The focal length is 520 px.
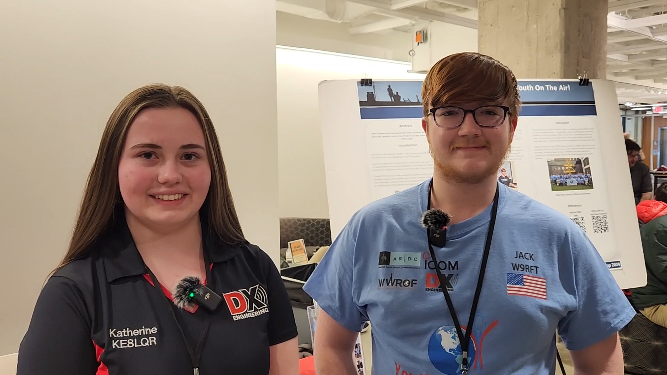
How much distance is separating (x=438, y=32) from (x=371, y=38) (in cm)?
87

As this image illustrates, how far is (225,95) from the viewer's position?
346 cm

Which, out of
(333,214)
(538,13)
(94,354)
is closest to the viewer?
(94,354)

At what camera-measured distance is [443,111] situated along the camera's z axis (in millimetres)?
1276

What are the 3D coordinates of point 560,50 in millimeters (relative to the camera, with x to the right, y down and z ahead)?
(1348, -815, 3074)

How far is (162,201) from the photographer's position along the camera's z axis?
117 cm

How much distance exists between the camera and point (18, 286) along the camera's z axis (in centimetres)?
276

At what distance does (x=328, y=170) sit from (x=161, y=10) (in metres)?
1.82

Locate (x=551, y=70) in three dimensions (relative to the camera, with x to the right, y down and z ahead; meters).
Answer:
(1.31, -0.71, 3.12)

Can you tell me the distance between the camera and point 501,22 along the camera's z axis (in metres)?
3.34

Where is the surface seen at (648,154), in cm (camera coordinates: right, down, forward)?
(1013, -106, 1667)

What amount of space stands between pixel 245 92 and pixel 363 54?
348 cm

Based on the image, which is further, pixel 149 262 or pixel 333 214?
pixel 333 214

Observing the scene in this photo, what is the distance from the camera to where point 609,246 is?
2.32 meters

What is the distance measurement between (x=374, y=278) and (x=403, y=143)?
1.01 meters

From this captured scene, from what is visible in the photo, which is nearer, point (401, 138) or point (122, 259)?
point (122, 259)

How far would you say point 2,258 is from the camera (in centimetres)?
272

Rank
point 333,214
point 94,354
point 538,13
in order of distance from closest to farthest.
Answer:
1. point 94,354
2. point 333,214
3. point 538,13

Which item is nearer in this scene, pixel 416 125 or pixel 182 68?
pixel 416 125

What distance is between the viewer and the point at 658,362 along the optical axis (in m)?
3.62

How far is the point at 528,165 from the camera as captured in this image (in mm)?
2311

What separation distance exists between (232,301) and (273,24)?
9.31 feet

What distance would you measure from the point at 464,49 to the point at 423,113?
546 cm
